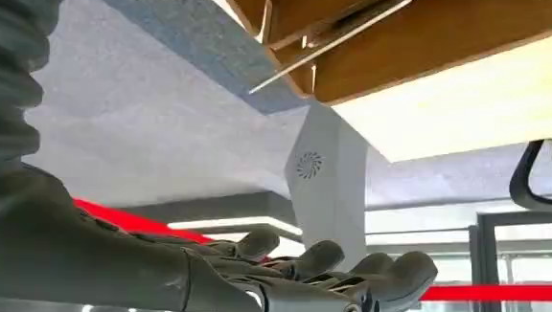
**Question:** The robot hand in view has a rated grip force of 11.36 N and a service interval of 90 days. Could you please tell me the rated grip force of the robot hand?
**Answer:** 11.36 N

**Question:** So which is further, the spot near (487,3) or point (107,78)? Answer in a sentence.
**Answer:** Between point (107,78) and the spot near (487,3), the one that lies farther from the camera is point (107,78).

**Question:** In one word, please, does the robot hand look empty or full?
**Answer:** Empty

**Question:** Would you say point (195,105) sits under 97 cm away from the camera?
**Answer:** No

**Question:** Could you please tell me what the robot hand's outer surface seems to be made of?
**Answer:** Plastic or a rubber-like material

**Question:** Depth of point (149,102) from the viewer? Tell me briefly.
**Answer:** From the lens, point (149,102) is about 217 cm away.

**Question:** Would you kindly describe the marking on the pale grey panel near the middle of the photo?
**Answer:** A circle of radiating dark slits

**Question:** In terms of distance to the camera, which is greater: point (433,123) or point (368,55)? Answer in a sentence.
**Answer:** Measured from the camera, the farther of point (433,123) and point (368,55) is point (433,123).

